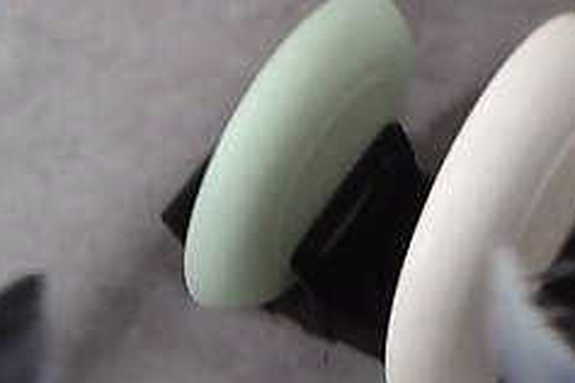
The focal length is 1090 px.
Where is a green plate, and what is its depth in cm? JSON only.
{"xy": [333, 86], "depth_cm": 53.9}
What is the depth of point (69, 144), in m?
0.873
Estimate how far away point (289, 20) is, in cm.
86.2
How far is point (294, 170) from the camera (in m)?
0.542
